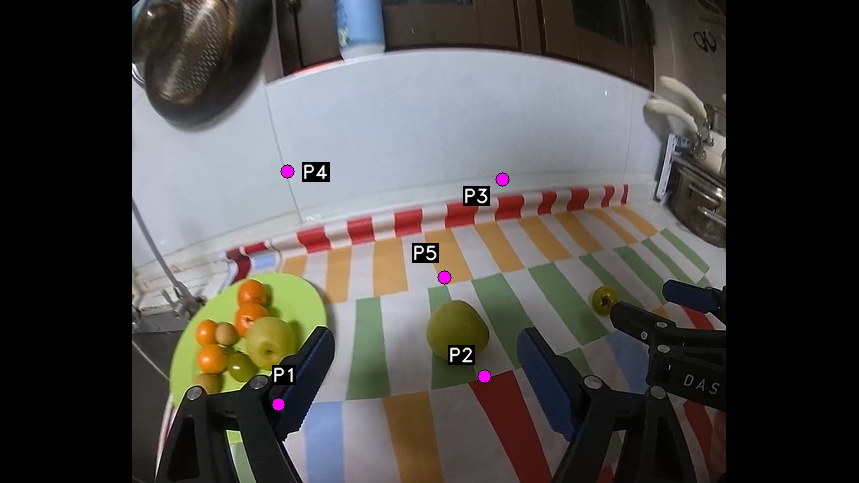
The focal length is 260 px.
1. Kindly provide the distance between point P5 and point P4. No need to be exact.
251 mm
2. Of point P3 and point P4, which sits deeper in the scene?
Point P3
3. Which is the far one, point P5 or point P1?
Point P5
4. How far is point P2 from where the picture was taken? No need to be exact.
182 mm
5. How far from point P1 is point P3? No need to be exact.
376 mm
